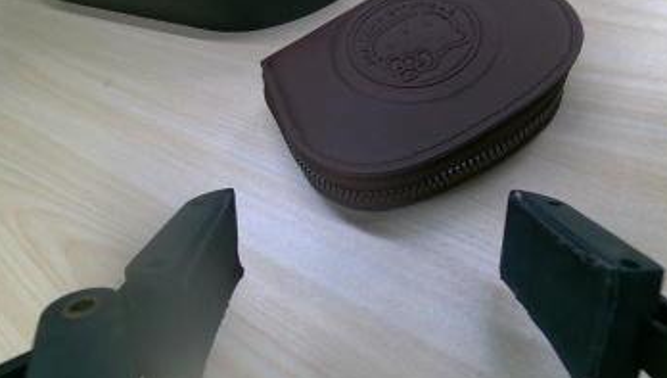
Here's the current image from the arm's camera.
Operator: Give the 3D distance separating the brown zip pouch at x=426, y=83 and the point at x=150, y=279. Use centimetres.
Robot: 10.7 cm
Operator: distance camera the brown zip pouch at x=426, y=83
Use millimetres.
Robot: 139 mm or so.
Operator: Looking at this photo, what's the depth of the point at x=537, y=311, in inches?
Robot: Roughly 3.4 in.
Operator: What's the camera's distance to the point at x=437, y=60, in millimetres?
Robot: It's 143 mm away.
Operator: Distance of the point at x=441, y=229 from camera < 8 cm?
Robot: no
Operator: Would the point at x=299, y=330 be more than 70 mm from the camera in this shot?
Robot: yes
